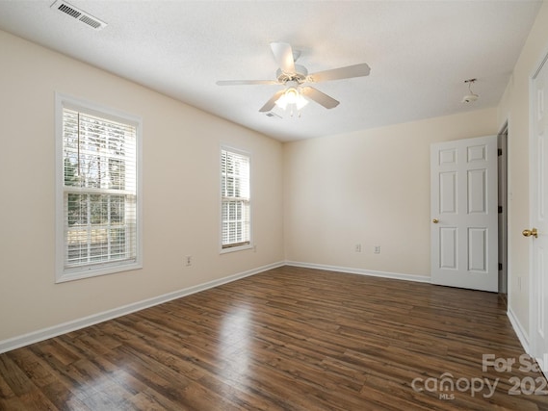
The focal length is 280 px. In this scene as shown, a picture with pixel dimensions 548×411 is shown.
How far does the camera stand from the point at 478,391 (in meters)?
1.76

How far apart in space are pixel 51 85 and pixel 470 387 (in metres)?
4.15

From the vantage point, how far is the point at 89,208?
2.87 meters

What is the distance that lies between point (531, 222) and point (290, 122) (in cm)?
340

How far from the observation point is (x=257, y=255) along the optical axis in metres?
5.24

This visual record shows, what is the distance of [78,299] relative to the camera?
274cm

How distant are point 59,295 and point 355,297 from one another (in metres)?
3.31

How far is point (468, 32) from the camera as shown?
2.29 m

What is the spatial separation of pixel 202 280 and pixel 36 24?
10.8ft

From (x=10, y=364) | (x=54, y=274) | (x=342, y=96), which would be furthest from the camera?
(x=342, y=96)

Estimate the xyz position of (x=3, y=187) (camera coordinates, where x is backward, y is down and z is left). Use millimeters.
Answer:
(-2296, -151, 2248)

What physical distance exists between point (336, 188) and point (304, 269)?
5.67 feet

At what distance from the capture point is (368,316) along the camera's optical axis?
3.03 meters

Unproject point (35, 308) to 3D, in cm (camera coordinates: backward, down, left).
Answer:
(-245, 92, 212)

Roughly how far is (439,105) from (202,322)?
418 centimetres

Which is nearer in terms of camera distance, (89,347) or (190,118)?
(89,347)

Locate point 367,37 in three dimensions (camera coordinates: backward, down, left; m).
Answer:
(-2.35, -1.43, -0.79)

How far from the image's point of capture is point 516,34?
2.31 meters

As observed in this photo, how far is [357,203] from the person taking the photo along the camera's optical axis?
16.8 ft

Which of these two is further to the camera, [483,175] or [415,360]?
[483,175]

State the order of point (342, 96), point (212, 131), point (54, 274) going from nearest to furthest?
point (54, 274)
point (342, 96)
point (212, 131)

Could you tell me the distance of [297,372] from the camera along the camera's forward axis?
1.97 meters

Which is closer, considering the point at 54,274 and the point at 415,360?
the point at 415,360
